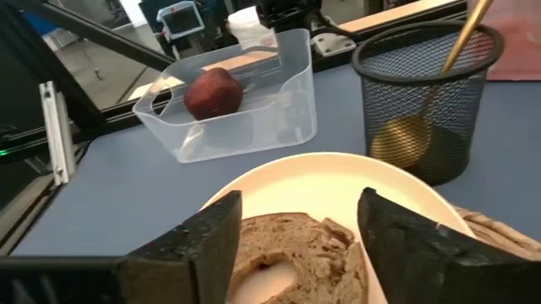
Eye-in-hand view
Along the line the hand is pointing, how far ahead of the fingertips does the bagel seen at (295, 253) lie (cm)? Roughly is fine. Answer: Depth-wise, along the approach, the bagel seen at (295, 253) lies in front of the fingers by 4cm.
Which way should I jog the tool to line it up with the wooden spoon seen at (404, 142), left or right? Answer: Relative to my fingers, the wooden spoon seen at (404, 142) is on my right.
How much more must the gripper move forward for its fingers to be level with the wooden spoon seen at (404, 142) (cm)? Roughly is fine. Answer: The axial distance from the jaws to the wooden spoon seen at (404, 142) is 9cm.
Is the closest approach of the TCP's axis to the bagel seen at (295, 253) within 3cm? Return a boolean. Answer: False
